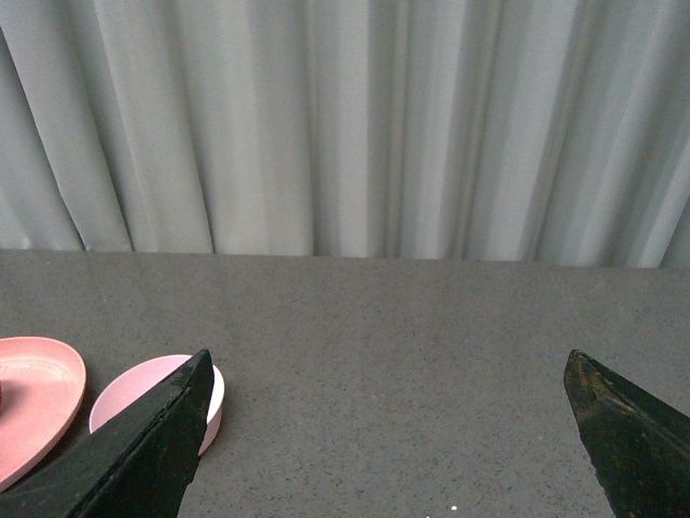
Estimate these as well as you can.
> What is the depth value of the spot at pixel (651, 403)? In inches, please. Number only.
3.1
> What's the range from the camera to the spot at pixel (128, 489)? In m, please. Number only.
0.068
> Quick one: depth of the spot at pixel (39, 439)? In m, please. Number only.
0.412
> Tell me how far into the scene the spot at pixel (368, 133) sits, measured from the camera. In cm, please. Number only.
62.4
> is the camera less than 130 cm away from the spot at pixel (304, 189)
Yes
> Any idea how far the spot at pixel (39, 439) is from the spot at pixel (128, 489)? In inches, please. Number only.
17.8
